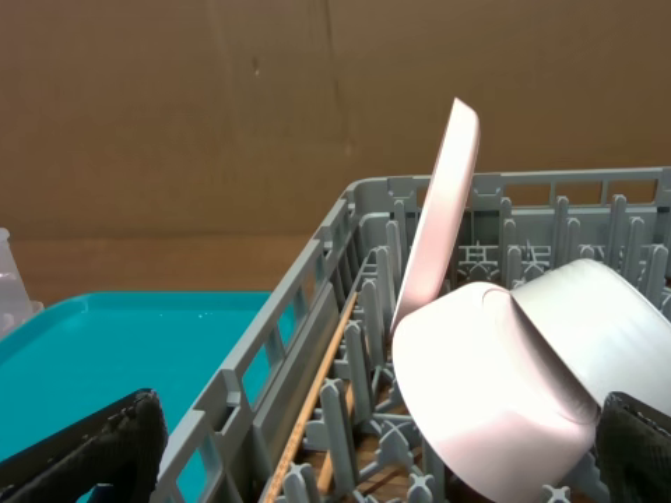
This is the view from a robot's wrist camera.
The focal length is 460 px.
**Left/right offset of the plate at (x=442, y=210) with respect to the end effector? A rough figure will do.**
4 cm to the right.

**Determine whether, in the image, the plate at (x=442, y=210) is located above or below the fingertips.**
Above.

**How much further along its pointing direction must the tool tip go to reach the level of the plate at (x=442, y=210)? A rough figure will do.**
~18 cm.

